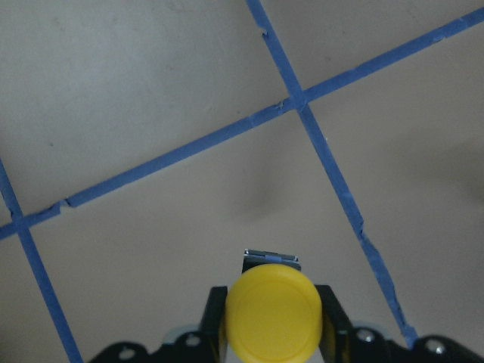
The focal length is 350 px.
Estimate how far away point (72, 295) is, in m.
0.28
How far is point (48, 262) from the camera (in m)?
0.28
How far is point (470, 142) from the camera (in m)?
0.26
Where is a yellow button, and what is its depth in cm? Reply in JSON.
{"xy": [273, 304], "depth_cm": 13.9}
